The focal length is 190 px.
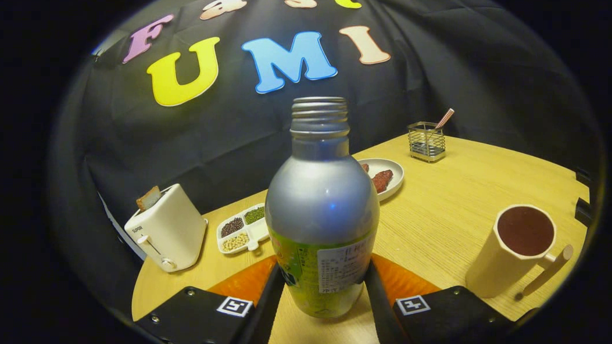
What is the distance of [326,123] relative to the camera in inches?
3.24

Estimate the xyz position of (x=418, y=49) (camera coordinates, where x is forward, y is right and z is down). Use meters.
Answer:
(0.645, 0.543, -0.742)

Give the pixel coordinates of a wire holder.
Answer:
(426, 142)

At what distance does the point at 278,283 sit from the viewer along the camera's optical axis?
0.11 meters

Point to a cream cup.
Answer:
(514, 249)

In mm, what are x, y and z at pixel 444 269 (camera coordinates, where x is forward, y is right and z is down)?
(140, 149, 123)

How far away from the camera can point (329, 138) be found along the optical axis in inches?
3.30

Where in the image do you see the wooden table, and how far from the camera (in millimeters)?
[447,196], 252 millimeters

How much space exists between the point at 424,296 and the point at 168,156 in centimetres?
69.9

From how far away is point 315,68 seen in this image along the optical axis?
634mm

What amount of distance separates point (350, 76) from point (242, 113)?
1.527 feet

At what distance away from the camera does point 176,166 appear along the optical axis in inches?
20.74

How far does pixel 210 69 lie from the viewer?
508 millimetres

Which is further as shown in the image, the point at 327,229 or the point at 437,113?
the point at 437,113

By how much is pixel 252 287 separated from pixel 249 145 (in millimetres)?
558

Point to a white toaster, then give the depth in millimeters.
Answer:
(167, 234), 247 millimeters

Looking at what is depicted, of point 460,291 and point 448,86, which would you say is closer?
point 460,291

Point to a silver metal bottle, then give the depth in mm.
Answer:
(321, 196), 81 mm

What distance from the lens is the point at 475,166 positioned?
297 mm

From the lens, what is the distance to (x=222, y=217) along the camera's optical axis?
0.47 m

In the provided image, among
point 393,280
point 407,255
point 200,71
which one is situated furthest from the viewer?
point 200,71

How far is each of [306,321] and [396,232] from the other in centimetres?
18.1
